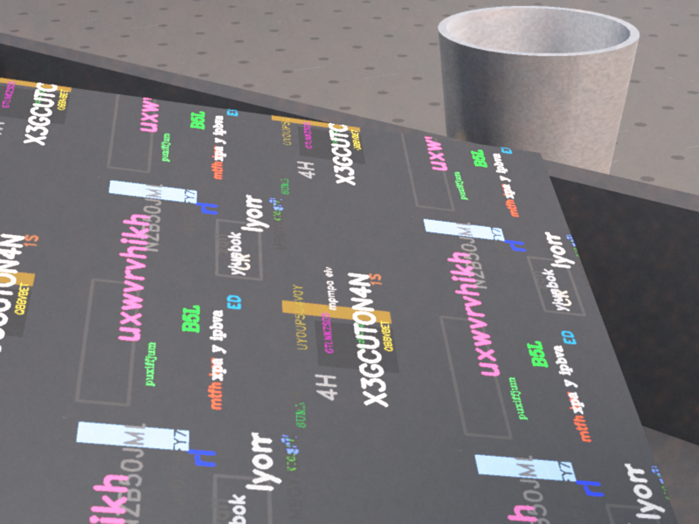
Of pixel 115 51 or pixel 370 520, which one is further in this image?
pixel 115 51

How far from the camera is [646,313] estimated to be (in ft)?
1.095

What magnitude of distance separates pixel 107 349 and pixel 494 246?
91mm

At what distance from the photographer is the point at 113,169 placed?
246mm

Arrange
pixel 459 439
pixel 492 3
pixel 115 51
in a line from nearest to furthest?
pixel 459 439 → pixel 115 51 → pixel 492 3

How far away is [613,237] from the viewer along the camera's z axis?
1.088 feet

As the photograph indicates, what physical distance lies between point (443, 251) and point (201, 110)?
0.068 meters

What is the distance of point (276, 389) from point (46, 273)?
1.94 inches

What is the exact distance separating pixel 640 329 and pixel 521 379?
0.414 ft

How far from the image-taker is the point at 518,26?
1.431 ft

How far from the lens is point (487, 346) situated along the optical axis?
227mm

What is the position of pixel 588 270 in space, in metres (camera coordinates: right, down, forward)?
(0.070, 0.002, 0.341)

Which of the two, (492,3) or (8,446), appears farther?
(492,3)

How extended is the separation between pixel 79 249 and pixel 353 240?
0.187 ft

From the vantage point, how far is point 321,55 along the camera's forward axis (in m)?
0.732

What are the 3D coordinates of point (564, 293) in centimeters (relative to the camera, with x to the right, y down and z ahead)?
(4.6, 0.7, 24.6)

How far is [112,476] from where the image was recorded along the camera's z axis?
0.183 m

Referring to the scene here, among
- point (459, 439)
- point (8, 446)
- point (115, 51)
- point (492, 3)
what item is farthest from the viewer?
point (492, 3)

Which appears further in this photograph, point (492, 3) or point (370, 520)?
point (492, 3)

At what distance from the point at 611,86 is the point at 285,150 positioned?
163 mm

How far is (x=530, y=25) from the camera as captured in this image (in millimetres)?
436

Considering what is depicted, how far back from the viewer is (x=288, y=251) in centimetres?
23.7

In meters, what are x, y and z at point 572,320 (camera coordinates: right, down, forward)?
(0.046, 0.012, 0.240)
